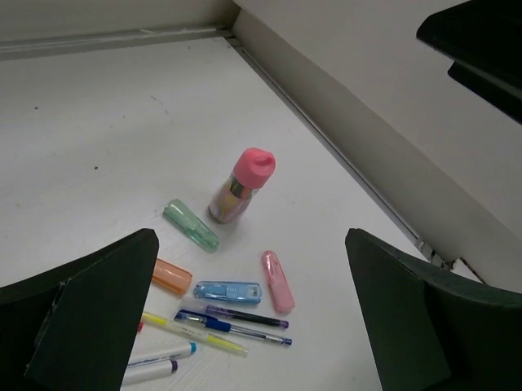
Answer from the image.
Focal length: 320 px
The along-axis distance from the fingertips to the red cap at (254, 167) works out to 17.4cm.
